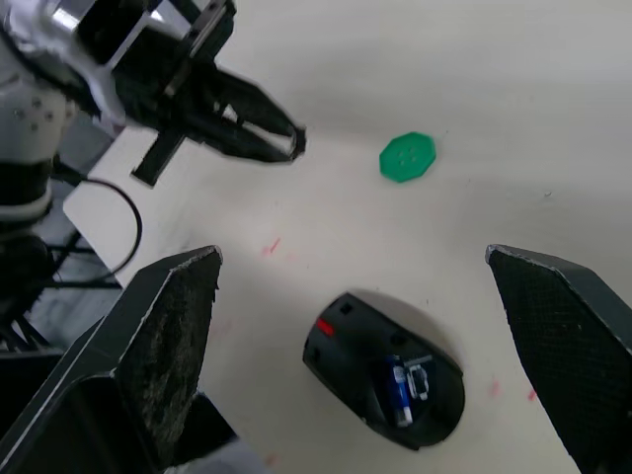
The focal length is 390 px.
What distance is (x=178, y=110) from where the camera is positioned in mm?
210

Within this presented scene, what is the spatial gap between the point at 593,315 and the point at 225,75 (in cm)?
20.0

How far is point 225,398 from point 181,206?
0.754 feet

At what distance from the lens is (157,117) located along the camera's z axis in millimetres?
212

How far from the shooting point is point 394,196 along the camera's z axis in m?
0.295

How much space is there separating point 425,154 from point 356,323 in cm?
14.0

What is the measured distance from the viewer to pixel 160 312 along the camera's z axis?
0.067 metres

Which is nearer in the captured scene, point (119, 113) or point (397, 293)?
point (119, 113)

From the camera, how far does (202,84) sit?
0.212 meters

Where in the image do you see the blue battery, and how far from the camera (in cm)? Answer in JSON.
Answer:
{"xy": [400, 386], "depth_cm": 21.0}

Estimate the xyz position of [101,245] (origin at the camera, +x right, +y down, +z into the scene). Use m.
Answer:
(-0.274, 0.018, 0.493)

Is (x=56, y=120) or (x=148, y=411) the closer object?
(x=148, y=411)

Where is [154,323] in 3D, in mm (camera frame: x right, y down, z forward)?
(-27, 15, 65)

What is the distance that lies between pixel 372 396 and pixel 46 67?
25.8cm

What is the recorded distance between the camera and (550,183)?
23.6 centimetres

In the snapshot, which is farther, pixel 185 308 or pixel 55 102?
pixel 55 102

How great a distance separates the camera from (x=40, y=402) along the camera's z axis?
0.175ft

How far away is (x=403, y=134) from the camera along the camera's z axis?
0.318 metres
